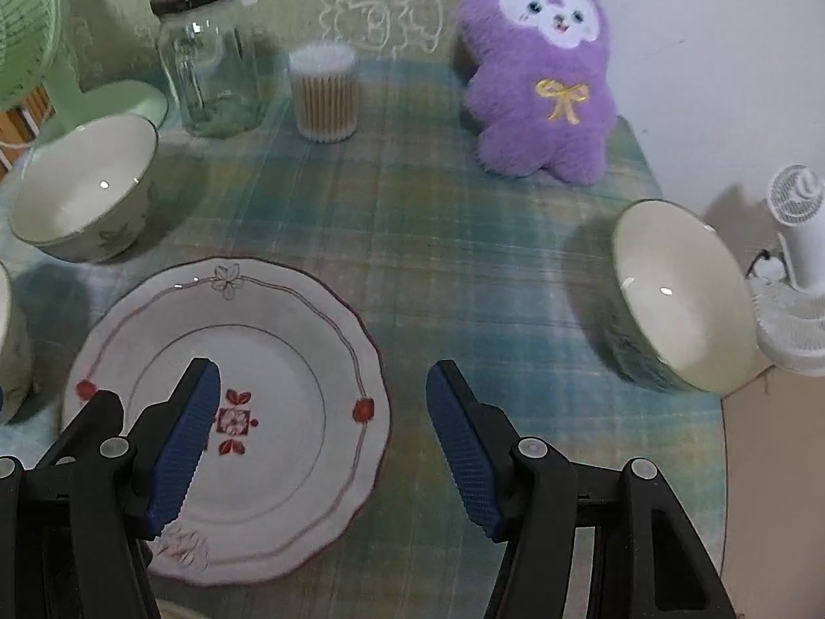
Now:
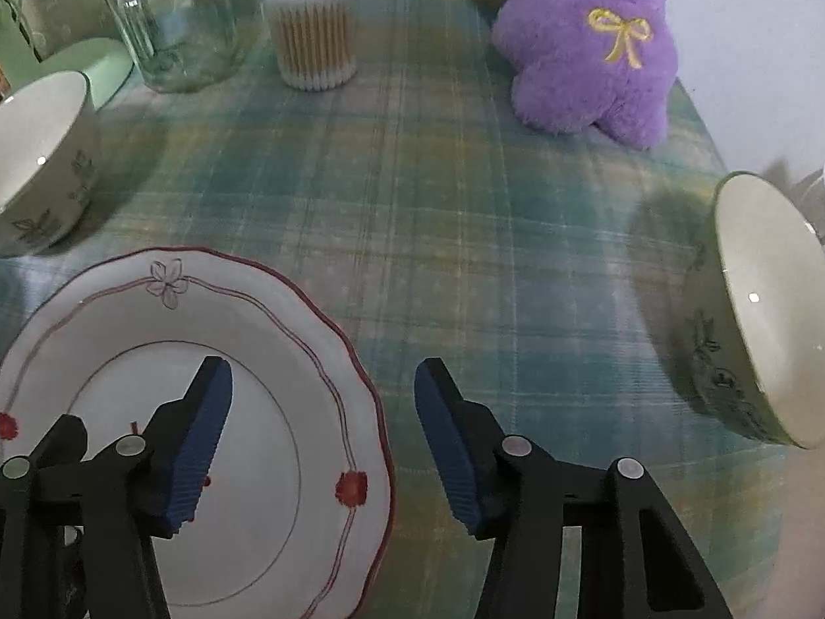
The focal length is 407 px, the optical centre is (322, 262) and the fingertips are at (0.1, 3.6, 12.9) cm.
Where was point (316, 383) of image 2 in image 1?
[338, 346]
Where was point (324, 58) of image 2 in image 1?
[334, 118]
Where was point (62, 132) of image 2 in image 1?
[144, 163]
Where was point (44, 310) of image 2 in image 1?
[123, 301]
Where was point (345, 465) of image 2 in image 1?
[359, 395]
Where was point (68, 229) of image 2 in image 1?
[131, 243]
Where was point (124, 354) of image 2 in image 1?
[188, 335]
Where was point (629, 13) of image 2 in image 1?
[570, 81]
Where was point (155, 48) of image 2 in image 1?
[202, 102]
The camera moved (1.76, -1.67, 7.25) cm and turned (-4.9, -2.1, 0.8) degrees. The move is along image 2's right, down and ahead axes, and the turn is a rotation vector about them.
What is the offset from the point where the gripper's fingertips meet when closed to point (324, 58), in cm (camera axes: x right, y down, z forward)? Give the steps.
Match in image 1: (334, 118)
Lens distortion: significant, but it mostly cancels in the depth
Without the rotation = (334, 118) rotated by (4.9, 2.1, -0.8) degrees = (347, 77)
Disparity in x = 347 − 324 = 23 px
Pixels from centre = 347 − 322 = 25 px
Depth = (focal length × move right − pixels from centre × move ahead) ÷ disparity = (407 × 1.76 − 25 × 7.25) ÷ 23 = (716.32 − 181.25) ÷ 23 = 535.07 ÷ 23 = 23.3 cm
Right of the camera ≈ 0.1 cm
Down from the camera ≈ -12.8 cm
From the fingertips = (right, down, depth) − fingertips = (0.1, -12.8, 23.3) − (0.1, 3.6, 12.9) = (0.0, -16.4, 10.4) cm
Is that point where the fingertips would close? no
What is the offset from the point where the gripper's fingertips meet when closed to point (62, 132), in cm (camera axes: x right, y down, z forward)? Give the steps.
Match in image 1: (144, 163)
Lens distortion: too large to triangulate
Estimated depth ≈ 20.1 cm
Right of the camera ≈ -15.8 cm
Down from the camera ≈ -7.9 cm
From the fingertips = (right, down, depth) − fingertips = (-15.8, -7.9, 20.1) − (0.1, 3.6, 12.9) = (-15.9, -11.5, 7.2) cm
Is that point where the fingertips would close? no
